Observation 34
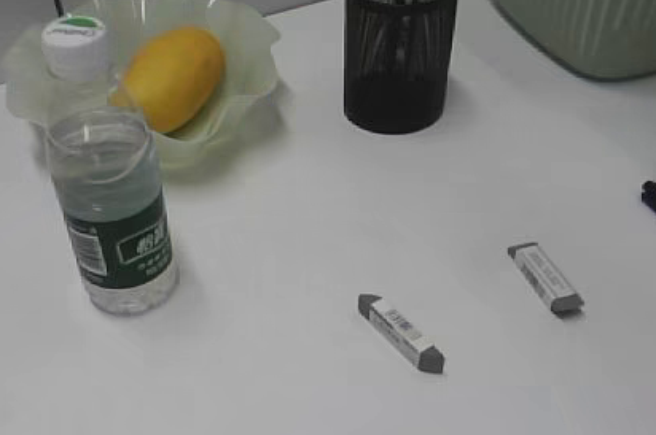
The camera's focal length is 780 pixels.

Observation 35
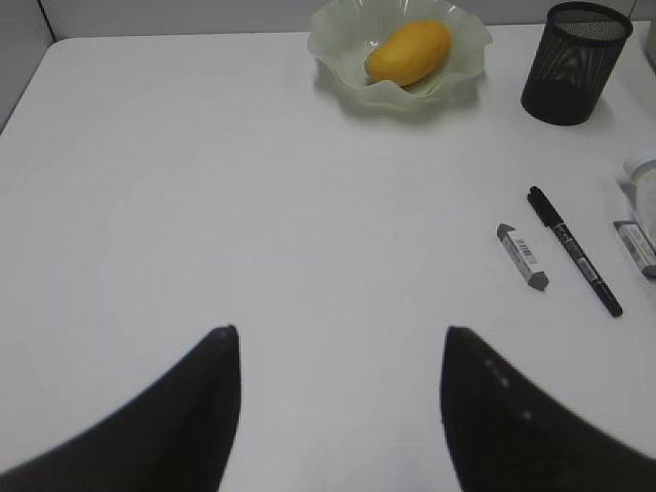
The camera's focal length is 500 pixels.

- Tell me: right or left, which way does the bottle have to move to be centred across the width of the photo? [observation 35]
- left
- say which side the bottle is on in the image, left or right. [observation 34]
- left
